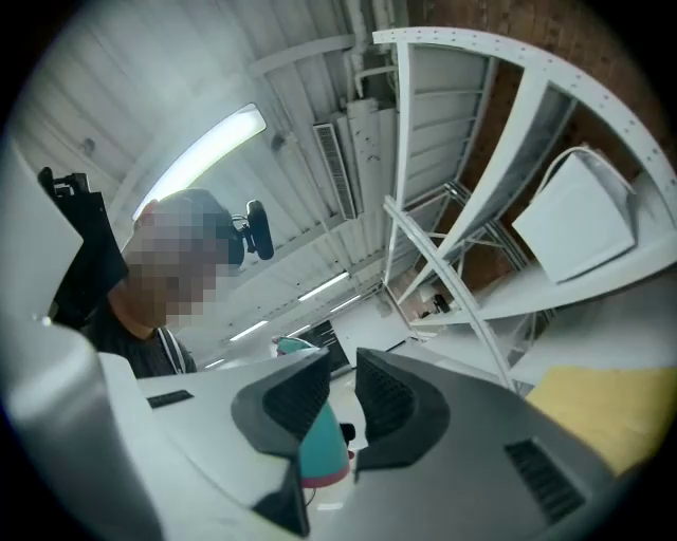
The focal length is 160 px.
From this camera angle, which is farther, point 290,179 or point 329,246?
point 329,246

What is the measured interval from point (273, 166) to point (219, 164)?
0.511 metres

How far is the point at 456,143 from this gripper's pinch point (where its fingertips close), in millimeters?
1259

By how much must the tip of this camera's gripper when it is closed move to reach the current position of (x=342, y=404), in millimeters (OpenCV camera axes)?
(-3, 3097, 3021)

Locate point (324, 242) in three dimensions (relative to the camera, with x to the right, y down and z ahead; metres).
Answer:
(-0.327, -0.512, 2.797)

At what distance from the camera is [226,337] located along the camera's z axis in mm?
4145

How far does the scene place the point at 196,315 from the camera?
2.521 meters

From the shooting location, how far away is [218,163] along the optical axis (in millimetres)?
1031

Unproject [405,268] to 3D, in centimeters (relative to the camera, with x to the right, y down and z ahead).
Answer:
(111.6, -4.0, 271.2)

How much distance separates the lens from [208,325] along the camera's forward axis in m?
3.095

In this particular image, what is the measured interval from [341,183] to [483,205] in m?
1.446

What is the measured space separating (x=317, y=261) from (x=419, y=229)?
2476 mm

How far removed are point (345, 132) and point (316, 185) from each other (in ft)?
2.455

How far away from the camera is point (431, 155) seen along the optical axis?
2.411 feet

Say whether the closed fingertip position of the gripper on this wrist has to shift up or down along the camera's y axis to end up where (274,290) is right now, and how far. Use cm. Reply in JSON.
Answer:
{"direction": "down", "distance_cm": 36.1}

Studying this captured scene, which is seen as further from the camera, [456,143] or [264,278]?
[264,278]

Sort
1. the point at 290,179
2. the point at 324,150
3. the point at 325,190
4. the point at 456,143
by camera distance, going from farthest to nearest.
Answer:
the point at 325,190 → the point at 290,179 → the point at 324,150 → the point at 456,143

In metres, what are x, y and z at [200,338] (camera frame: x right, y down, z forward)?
(-3.893, 1.853, 3.314)

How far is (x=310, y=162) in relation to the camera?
147.5cm

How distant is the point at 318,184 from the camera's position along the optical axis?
69.54 inches

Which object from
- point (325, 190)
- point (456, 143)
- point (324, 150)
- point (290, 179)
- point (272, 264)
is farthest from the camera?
point (272, 264)

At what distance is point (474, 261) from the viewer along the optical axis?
136.6cm

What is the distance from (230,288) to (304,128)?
2.510m

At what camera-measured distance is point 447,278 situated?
878mm

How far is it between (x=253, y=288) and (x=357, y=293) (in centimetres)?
363.8

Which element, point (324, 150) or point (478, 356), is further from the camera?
point (324, 150)

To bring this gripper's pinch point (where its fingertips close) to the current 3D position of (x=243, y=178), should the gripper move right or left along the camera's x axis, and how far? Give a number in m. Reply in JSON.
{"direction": "left", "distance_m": 0.956}
